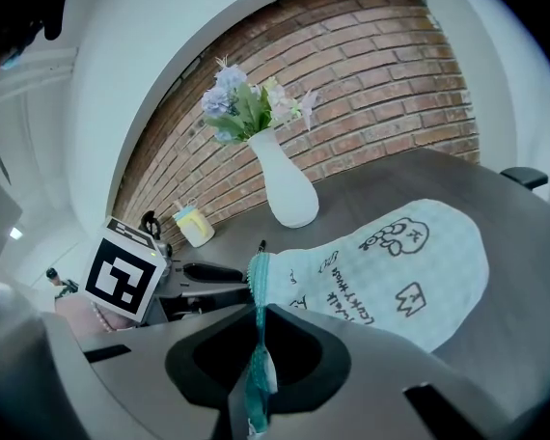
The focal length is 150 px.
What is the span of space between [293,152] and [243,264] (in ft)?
1.436

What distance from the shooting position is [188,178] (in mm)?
683

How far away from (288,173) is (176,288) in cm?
25.6

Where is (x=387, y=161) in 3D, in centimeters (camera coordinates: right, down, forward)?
(36.5, -19.4, 40.2)

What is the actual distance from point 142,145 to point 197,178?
47.3cm

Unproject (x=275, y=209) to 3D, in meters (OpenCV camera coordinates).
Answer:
(0.001, -0.022, 0.314)

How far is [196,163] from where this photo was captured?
0.633 metres

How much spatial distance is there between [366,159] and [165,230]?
1301mm

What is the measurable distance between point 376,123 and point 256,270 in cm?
59.2

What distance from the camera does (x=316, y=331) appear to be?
6.1cm

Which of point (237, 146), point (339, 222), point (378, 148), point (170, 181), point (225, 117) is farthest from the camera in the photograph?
point (170, 181)

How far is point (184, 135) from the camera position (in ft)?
1.880

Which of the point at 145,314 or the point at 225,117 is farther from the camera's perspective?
the point at 225,117

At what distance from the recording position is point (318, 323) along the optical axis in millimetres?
68

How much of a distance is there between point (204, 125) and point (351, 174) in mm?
615

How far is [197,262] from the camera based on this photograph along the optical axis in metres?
0.196

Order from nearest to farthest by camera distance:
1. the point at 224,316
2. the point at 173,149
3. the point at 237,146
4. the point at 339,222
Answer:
the point at 224,316, the point at 339,222, the point at 237,146, the point at 173,149

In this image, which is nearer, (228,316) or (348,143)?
(228,316)

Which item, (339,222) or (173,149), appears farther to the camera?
(173,149)

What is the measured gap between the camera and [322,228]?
0.271 metres

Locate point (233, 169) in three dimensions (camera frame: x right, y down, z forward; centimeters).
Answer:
(-18.1, -22.4, 61.0)

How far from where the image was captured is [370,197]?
0.283m

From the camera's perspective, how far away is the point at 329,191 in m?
0.411
